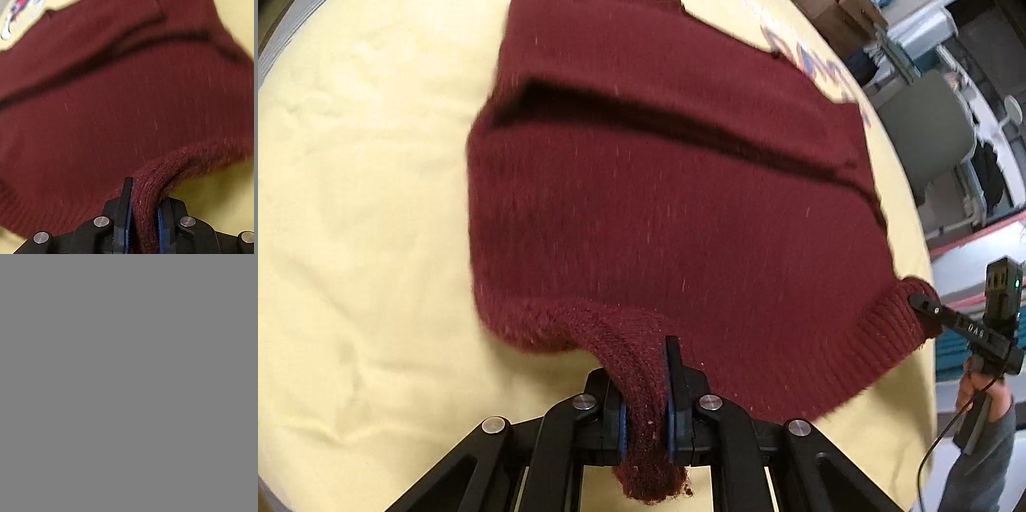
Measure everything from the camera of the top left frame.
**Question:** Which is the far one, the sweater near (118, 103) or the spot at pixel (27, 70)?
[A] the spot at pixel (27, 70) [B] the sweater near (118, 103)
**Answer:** A

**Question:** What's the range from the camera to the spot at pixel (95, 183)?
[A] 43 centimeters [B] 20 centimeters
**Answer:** B

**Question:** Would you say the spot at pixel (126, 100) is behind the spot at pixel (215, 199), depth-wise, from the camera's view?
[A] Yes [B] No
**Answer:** A

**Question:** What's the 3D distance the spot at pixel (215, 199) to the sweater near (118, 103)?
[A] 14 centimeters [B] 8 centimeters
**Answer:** A

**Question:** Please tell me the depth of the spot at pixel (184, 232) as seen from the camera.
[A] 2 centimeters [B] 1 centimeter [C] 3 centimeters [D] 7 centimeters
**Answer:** D

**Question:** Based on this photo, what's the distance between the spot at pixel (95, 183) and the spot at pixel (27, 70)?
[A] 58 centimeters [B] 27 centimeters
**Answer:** B

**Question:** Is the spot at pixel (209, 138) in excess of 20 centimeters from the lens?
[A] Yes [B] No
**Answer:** B

